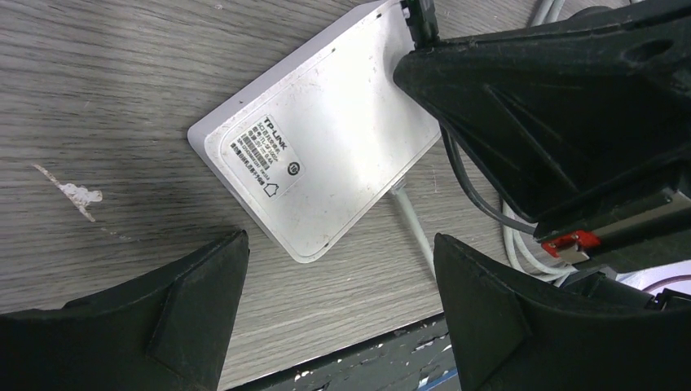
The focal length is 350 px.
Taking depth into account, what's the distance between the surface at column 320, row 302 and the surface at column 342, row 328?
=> 2.8 cm.
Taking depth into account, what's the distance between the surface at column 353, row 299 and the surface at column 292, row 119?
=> 11.9 cm.
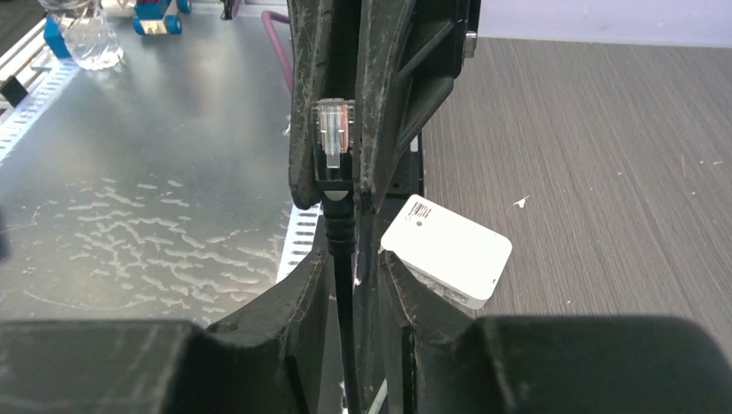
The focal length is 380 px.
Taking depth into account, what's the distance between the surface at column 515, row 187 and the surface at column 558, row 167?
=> 6.3 cm.
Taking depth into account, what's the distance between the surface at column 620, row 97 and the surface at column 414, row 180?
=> 31.8 cm.
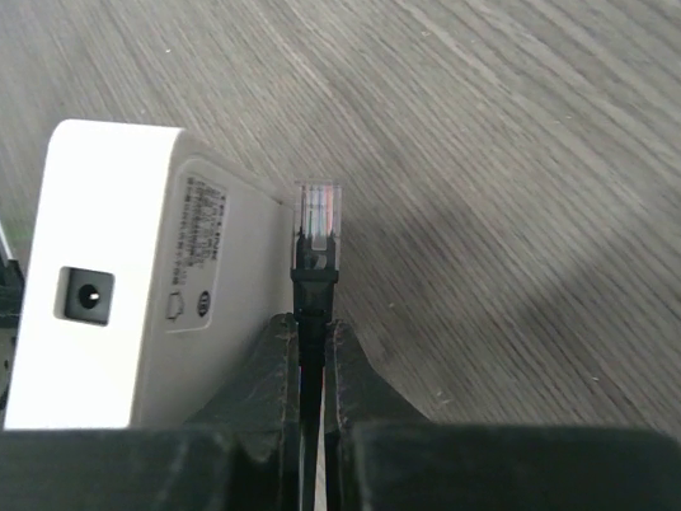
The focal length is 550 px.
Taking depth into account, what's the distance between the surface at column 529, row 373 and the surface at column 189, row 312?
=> 8.9 cm.
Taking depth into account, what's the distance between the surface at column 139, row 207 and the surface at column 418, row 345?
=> 9.9 cm.
